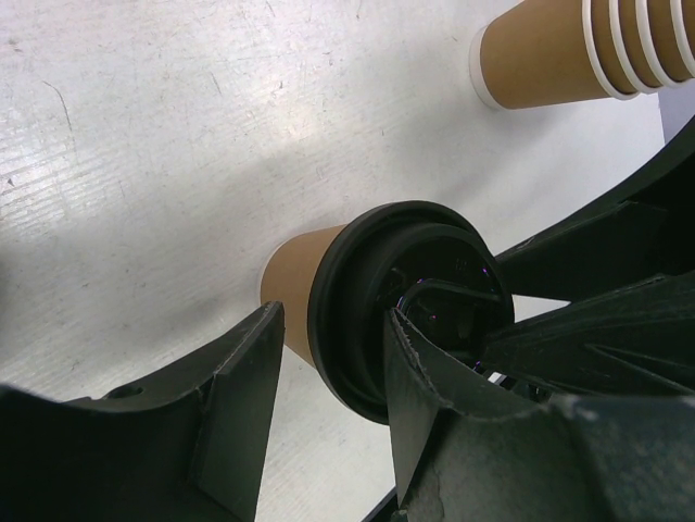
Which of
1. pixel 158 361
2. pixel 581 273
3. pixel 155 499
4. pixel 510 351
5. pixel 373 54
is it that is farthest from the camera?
pixel 373 54

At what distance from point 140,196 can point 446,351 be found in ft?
0.50

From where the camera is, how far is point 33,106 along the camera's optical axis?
0.560 feet

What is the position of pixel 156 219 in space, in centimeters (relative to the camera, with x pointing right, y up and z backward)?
(-8.9, 2.2, -20.0)

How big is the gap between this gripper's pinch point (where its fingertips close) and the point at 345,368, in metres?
0.02

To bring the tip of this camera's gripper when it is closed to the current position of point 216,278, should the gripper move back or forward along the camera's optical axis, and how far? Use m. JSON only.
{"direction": "forward", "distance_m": 0.069}

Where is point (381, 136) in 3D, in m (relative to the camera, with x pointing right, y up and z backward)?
(0.023, 0.081, -0.269)

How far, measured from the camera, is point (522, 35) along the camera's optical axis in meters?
0.27

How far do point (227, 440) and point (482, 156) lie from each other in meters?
0.30

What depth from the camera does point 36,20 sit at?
169 millimetres

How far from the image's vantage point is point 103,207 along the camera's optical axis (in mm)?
188

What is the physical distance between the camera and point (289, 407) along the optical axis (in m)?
0.25

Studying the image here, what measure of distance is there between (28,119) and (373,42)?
0.19 m

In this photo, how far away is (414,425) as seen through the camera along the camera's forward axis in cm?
7.6

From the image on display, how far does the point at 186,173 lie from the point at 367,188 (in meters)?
0.11

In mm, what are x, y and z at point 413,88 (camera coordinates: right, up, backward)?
(45, 117, -281)

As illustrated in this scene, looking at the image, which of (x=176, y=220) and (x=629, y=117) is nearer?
(x=176, y=220)

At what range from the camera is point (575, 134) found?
0.39m

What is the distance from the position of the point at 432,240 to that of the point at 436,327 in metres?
0.03

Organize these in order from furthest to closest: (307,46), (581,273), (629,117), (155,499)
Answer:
(629,117) > (307,46) > (581,273) > (155,499)

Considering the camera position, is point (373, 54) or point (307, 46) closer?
point (307, 46)

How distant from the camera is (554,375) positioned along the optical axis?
0.15 metres

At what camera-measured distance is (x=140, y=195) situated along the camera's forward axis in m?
0.20

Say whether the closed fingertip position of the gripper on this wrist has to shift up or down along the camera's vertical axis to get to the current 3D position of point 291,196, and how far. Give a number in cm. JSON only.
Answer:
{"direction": "up", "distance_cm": 5.6}

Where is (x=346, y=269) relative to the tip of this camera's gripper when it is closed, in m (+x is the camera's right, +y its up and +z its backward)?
(0.006, 0.016, -0.001)
